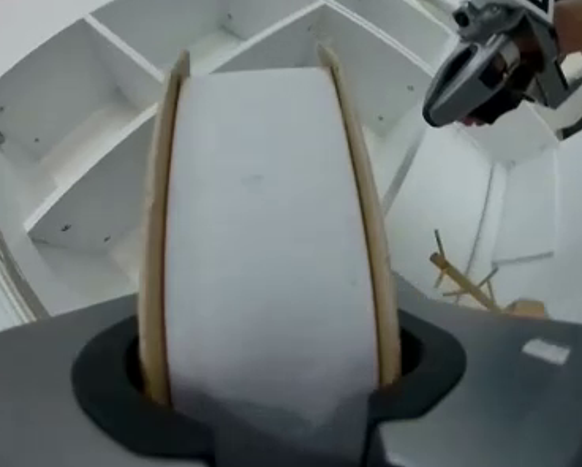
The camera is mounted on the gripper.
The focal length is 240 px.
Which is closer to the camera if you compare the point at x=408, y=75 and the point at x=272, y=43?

point at x=272, y=43

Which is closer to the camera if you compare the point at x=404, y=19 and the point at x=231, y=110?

point at x=231, y=110

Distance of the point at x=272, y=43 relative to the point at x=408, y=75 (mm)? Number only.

300

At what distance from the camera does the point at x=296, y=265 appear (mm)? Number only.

87

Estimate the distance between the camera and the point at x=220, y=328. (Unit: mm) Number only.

82

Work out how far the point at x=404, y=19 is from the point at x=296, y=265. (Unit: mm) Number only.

793

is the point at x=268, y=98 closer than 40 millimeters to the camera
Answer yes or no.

no

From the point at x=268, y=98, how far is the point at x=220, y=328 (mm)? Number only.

91

